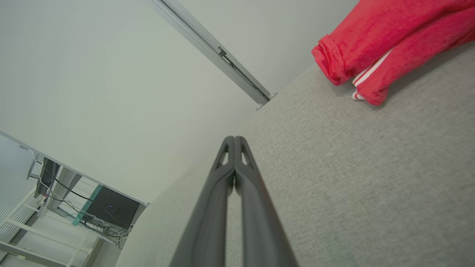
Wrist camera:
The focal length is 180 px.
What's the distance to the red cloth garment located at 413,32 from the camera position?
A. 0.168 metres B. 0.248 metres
A.
